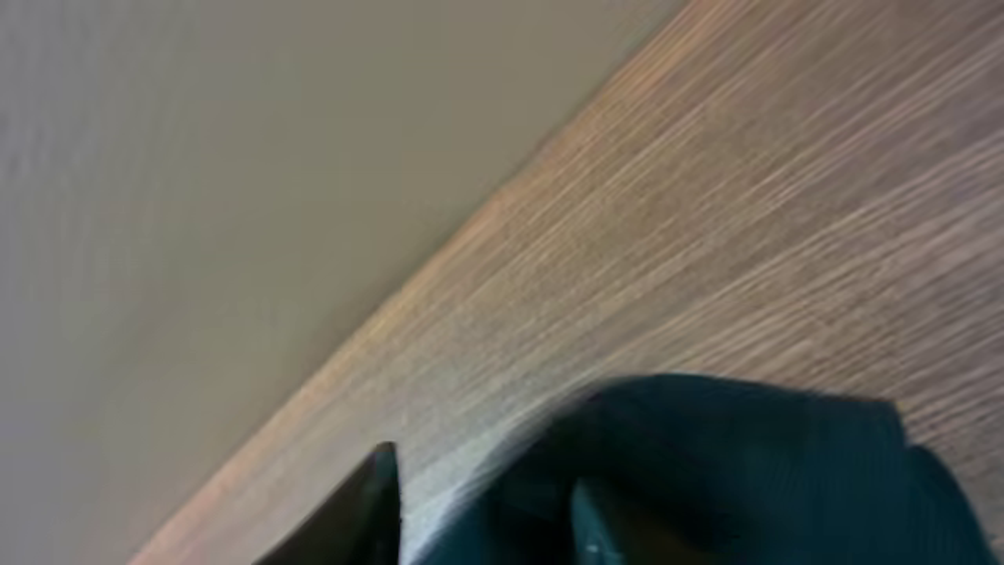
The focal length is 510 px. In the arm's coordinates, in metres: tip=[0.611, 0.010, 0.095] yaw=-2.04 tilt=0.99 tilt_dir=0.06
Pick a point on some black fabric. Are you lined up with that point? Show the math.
Black fabric: pixel (782, 473)
Where the gripper would land if it went straight down: (677, 475)
Gap right in the image ≈ 0.030 m
Gap up in the image ≈ 0.000 m
Image right, in the arm's axes = (cos(yaw), sin(yaw)) = (cos(-2.04), sin(-2.04)) = (-0.452, -0.892)
Image up, in the arm's axes = (-sin(yaw), cos(yaw)) = (0.892, -0.452)
Move = gap right · image right + gap up · image up = 0.030 · (-0.452, -0.892) + 0.000 · (0.892, -0.452) = (-0.014, -0.027) m
Goal = tip + move = (0.611, 0.010) + (-0.014, -0.027) = (0.597, -0.017) m
Distance to move = √((-0.014)² + (-0.027)²) = 0.030 m
Lined up (within 0.02 m)? 0.030 ≥ 0.02, so no
